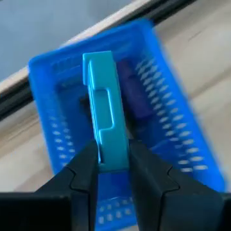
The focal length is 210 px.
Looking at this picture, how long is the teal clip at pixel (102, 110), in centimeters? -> 6.0 centimeters
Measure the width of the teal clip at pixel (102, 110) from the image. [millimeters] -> 16 millimeters
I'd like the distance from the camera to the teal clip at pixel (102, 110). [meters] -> 0.103 meters
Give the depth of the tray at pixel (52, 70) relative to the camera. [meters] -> 0.204 meters
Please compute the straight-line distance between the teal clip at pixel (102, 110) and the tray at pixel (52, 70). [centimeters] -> 11.8 centimeters
